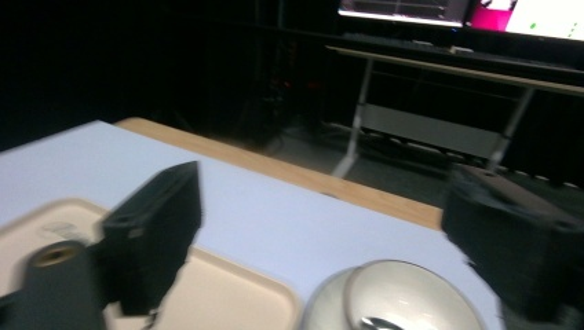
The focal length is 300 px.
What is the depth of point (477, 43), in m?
1.371
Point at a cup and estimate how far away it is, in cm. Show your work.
Location: (405, 294)
Edges: (313, 294), (460, 294)
Size in the image = 460 - 313 = 147 px
True size: about 14.0 cm
Depth = focal length * true size / size in the image = 300 * 14.0 / 147 = 28.6 cm
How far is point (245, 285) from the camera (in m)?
0.344
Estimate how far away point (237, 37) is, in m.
1.450
